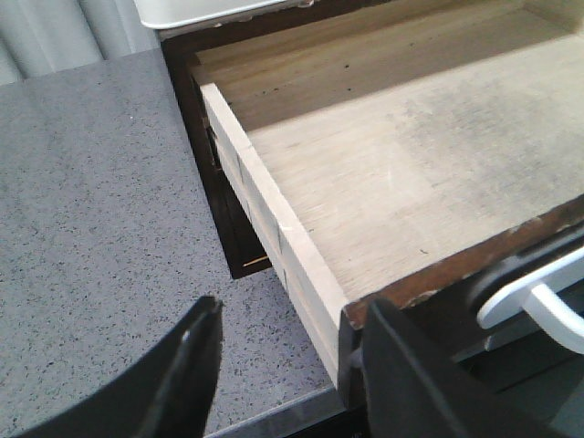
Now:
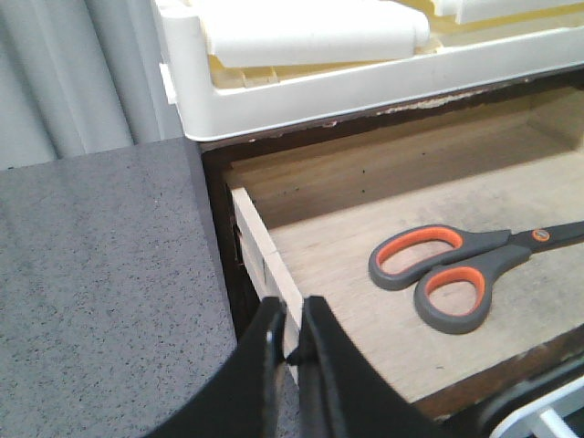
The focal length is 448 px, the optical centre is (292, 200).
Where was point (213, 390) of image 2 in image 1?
on the gripper
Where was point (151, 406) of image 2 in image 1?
[142, 315]
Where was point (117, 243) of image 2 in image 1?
[94, 161]
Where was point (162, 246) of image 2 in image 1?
[142, 163]
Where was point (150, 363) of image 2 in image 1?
[138, 275]
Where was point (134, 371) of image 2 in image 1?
[122, 284]
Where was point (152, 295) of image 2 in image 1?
[135, 211]
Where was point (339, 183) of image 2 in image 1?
[322, 80]
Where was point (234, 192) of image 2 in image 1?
[203, 88]
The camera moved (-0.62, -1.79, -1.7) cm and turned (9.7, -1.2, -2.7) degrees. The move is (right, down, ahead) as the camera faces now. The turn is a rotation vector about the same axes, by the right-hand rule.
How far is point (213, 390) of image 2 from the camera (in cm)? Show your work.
Match in image 1: it moves with the camera, so can't triangulate
Depth by eye ≈ 7.2 cm
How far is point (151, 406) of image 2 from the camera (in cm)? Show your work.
Match in image 1: (142, 315)
Lens distortion: small
With the camera's turn undone = (142, 315) rotated by (-9.7, 1.2, 2.7) degrees = (136, 392)
Parallax in x = 136 - 151 = -15 px
Pixels from centre = 136 - 292 = -156 px
Depth = (focal length · move right - pixels from centre · move ahead) / parallax = (448 · (-0.62) - (-156) · (-1.7)) / (-15) = (-277.76 - 265.2) / (-15) = -542.96 / (-15) = 36.2 cm
